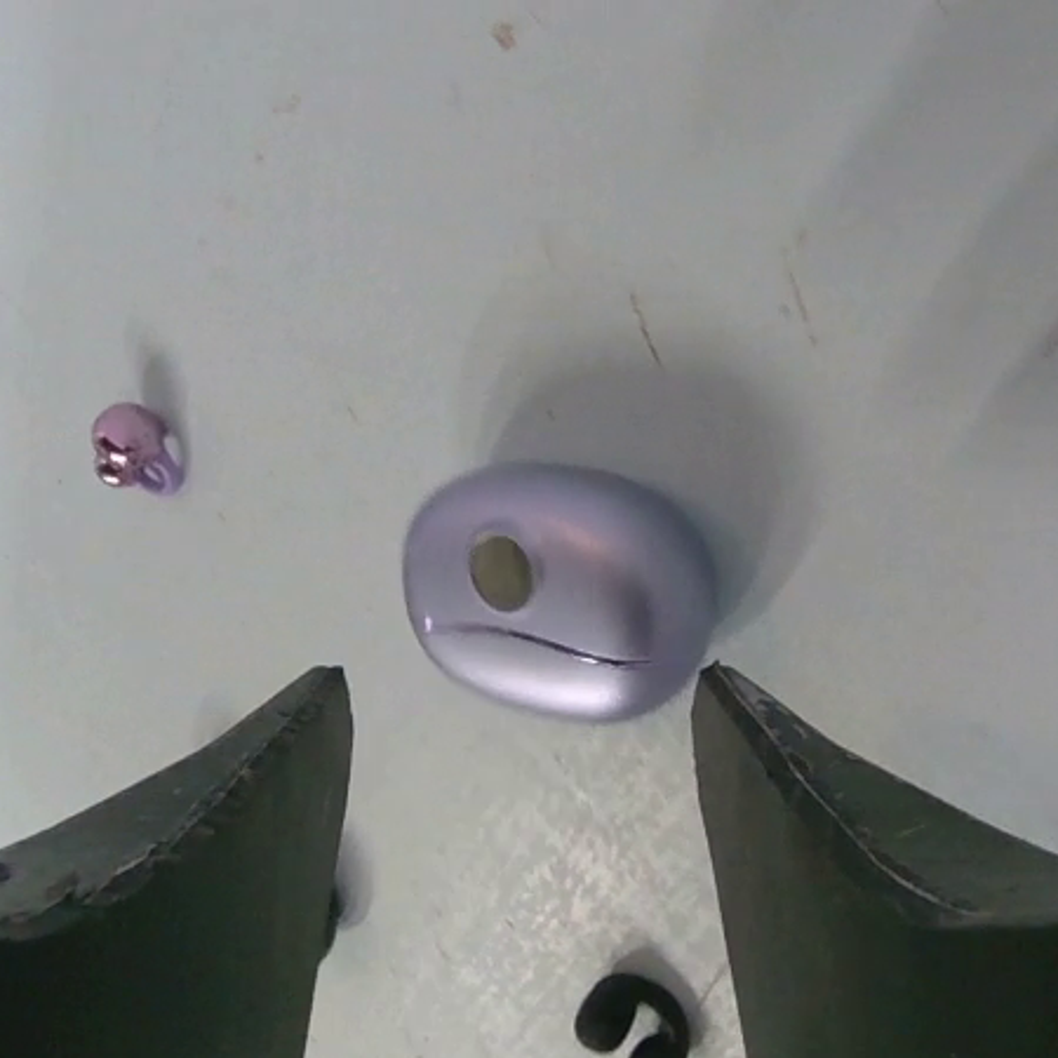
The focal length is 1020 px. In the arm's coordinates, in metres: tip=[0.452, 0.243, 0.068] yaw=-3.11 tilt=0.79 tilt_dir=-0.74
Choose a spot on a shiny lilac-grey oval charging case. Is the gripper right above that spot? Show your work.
Shiny lilac-grey oval charging case: at (563, 577)
Spot straight below the gripper: (615, 624)
Gap right in the image ≈ -0.011 m
Gap up in the image ≈ 0.006 m
Image right, in the arm's axes = (cos(yaw), sin(yaw)) = (cos(-3.11), sin(-3.11)) = (-1.000, -0.032)
Image up, in the arm's axes = (-sin(yaw), cos(yaw)) = (0.032, -1.000)
Move = gap right × image right + gap up × image up = -0.011 × (-1.000, -0.032) + 0.006 × (0.032, -1.000) = (0.011, -0.006) m
Target = tip + move = (0.452, 0.243) + (0.011, -0.006) = (0.463, 0.237) m
Length of the move = √(0.011² + (-0.006)²) = 0.013 m
Lined up (within 0.02 m)? 0.013 < 0.02, so yes
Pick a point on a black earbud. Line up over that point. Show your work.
Black earbud: at (624, 993)
Spot straight below the gripper: (615, 624)
Gap right in the image ≈ -0.009 m
Gap up in the image ≈ -0.104 m
Image right, in the arm's axes = (cos(yaw), sin(yaw)) = (cos(-3.11), sin(-3.11)) = (-1.000, -0.032)
Image up, in the arm's axes = (-sin(yaw), cos(yaw)) = (0.032, -1.000)
Move = gap right × image right + gap up × image up = -0.009 × (-1.000, -0.032) + (-0.104) × (0.032, -1.000) = (0.006, 0.104) m
Target = tip + move = (0.452, 0.243) + (0.006, 0.104) = (0.458, 0.347) m
Length of the move = √(0.006² + 0.104²) = 0.104 m
Lined up to begin with (within 0.02 m)? 0.104 ≥ 0.02, so no
